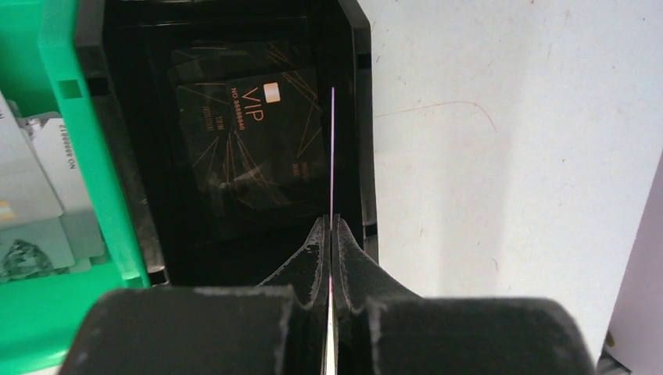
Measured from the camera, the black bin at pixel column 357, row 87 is seven inches away.
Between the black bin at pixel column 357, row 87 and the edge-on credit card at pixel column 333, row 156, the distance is two inches.
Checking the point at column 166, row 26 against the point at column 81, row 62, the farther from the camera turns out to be the point at column 166, row 26.
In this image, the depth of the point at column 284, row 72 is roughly eight inches.
